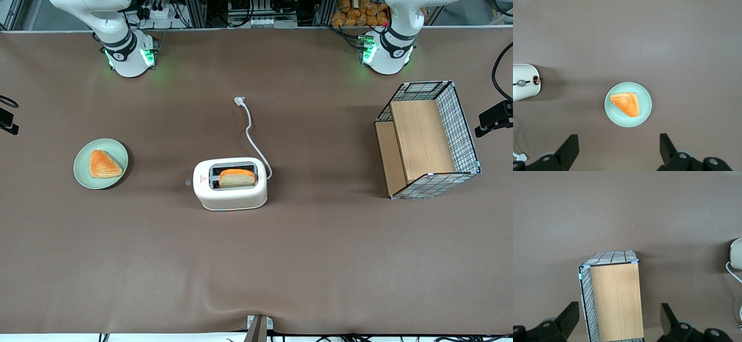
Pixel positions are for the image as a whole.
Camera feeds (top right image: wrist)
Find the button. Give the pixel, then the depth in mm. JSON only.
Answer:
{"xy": [521, 83], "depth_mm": 458}

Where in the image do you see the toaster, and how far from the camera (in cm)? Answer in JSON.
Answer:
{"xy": [527, 91], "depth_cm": 50.8}

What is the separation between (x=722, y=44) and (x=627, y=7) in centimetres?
41.9

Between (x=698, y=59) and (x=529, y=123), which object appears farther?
(x=529, y=123)

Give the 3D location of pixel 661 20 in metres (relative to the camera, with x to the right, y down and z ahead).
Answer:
(0.132, -0.262, 0.550)

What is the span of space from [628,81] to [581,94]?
212 mm

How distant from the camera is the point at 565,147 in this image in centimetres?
11.1

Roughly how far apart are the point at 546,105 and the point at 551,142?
0.594ft

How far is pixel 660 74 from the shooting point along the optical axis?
0.586 m

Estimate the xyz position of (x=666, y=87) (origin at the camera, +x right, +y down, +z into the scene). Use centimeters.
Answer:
(16.2, 0.9, 59.6)

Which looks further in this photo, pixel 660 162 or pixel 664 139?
pixel 660 162

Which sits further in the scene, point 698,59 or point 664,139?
point 698,59

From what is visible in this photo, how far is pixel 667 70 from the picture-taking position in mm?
583

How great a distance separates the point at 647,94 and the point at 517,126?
24.15 inches

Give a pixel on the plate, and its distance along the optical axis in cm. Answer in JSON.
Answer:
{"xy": [645, 107], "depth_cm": 59.8}

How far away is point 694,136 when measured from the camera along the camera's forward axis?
635 mm

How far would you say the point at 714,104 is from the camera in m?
0.609

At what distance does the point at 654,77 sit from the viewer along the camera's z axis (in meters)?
0.588

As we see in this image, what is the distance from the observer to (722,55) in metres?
0.573

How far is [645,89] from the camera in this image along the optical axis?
580 mm
